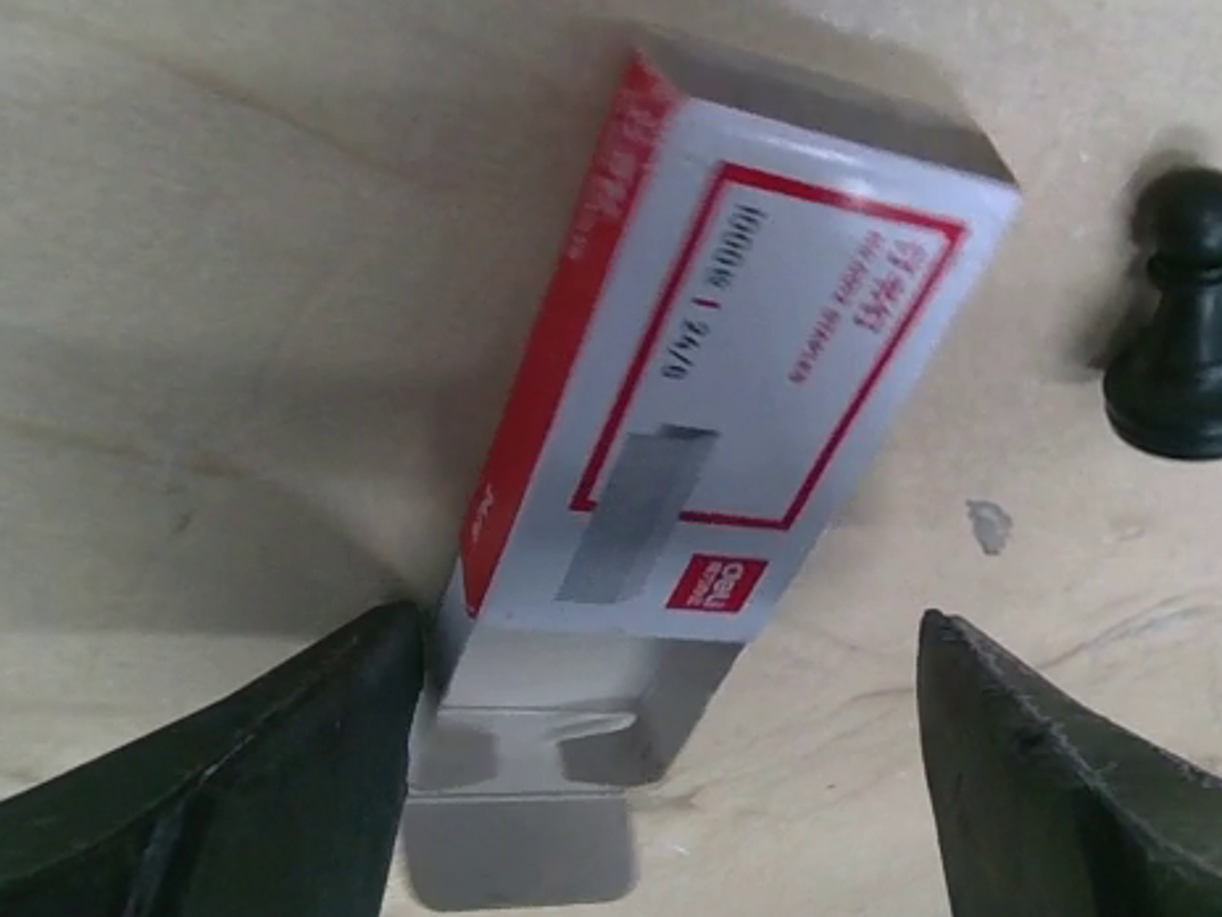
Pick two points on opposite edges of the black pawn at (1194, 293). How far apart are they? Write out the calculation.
Physical size ≈ 3.5 cm
Opposite edges: (1194, 169), (1194, 459)
Apparent size = 459 − 169 = 290 px
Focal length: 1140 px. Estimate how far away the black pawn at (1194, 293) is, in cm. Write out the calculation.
Distance = focal length × physical size ÷ apparent size = 1140 × 3.5 ÷ 290 = 13.8 cm
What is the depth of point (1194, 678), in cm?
21.7
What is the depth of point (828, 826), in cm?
22.0
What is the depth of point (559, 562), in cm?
12.8
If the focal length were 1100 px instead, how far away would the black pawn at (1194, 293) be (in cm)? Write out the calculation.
Distance = focal length × physical size ÷ apparent size = 1100 × 3.5 ÷ 290 = 13.3 cm
